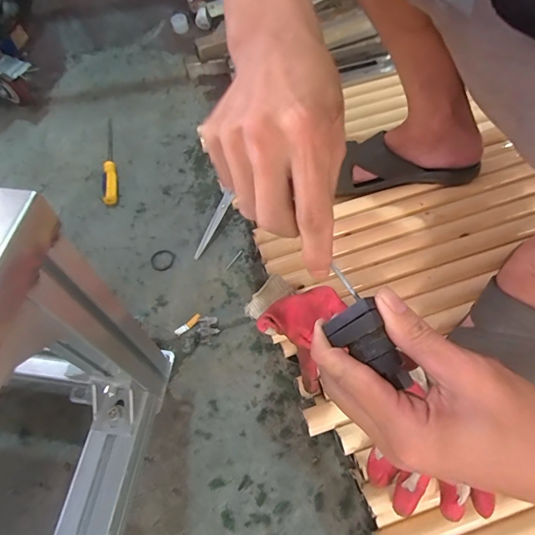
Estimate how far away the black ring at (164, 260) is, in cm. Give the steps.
Opposite edges: (150, 259), (175, 259)
True size ≈ 3.7 cm
Apparent size = 175 - 150 = 25 px
Focal length ≈ 390 px
Depth = focal length × true size / apparent size = 390 × 3.7 / 25 = 57.7 cm
